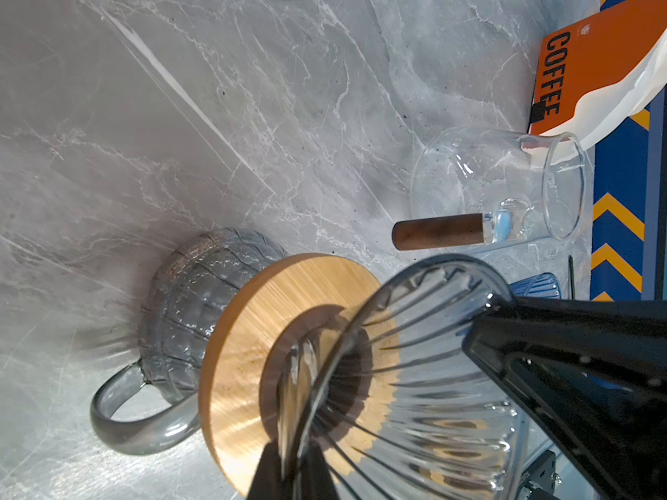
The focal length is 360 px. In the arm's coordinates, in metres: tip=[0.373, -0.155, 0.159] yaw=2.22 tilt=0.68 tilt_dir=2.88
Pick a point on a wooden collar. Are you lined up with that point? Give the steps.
Wooden collar: pixel (253, 341)
Spot straight below the gripper: (223, 399)
Error right in the picture ≈ 0.011 m
Error up in the picture ≈ 0.018 m
Picture right, in the arm's axes = (cos(yaw), sin(yaw)) = (cos(2.22), sin(2.22)) = (-0.605, 0.797)
Picture up, in the arm's axes = (-sin(yaw), cos(yaw)) = (-0.797, -0.605)
Move = error right × picture right + error up × picture up = 0.011 × (-0.605, 0.797) + 0.018 × (-0.797, -0.605) = (-0.021, -0.002) m
New position = tip + move = (0.373, -0.155) + (-0.021, -0.002) = (0.352, -0.157) m
Length of the move = √((-0.021)² + (-0.002)²) = 0.021 m
Lined up (within 0.02 m)? 0.021 ≥ 0.02, so no
